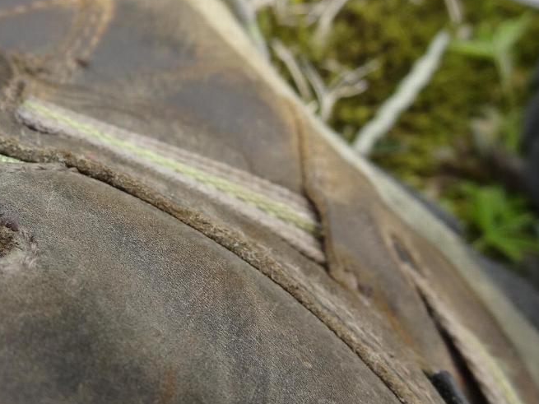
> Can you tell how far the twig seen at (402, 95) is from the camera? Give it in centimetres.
Looks like 28.6 cm.
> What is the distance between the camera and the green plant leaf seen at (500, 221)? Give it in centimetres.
Around 28.2 cm.
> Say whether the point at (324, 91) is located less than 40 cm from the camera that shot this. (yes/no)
Yes.
